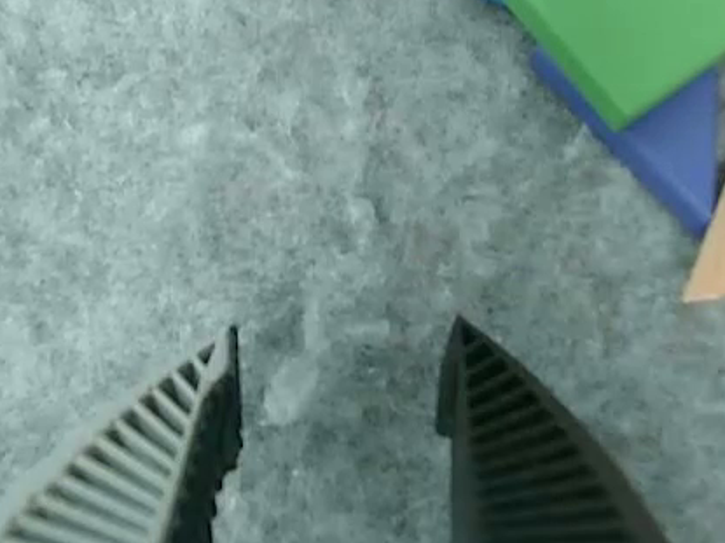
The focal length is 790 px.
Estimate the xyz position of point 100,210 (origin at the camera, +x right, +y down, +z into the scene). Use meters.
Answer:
(-0.052, -0.012, 0.154)

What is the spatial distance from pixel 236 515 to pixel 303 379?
2.7 cm

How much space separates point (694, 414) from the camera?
0.147m

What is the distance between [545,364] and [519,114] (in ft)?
0.162

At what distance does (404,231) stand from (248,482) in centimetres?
5.5

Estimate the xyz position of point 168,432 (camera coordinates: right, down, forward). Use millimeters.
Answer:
(-25, 21, 103)

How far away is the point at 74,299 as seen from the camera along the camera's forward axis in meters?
0.150

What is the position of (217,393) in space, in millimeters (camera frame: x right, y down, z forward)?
(-21, 18, 113)

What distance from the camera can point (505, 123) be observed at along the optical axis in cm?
15.7

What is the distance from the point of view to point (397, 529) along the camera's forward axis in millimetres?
142

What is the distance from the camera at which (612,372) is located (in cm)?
14.8

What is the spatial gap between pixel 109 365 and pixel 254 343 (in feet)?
0.091

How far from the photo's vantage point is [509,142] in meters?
0.156

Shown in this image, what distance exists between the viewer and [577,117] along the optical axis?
157 mm

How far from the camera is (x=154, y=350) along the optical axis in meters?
0.148

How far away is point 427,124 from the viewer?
0.515 ft

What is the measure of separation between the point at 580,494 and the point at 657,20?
0.092m

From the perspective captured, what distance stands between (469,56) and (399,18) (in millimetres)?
16
